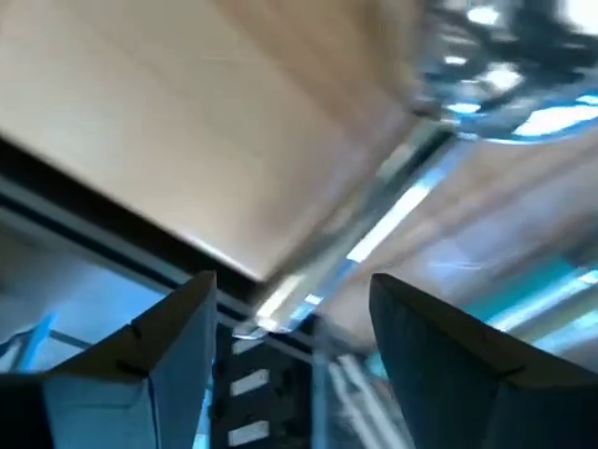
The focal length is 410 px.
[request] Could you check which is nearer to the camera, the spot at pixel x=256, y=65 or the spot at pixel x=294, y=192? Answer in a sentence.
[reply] I'd say the spot at pixel x=256, y=65.
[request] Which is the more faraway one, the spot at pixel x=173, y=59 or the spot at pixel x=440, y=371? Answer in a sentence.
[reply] It's the spot at pixel x=173, y=59.
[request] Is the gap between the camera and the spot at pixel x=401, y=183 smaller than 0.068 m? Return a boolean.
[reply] false
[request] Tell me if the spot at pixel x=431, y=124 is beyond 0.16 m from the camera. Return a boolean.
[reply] false
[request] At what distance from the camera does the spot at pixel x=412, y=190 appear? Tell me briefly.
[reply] 0.116 m from the camera.
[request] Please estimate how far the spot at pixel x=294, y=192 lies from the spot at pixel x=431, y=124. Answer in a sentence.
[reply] It comes to 0.045 m.
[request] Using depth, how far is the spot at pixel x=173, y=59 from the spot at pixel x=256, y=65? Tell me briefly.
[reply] About 0.020 m.
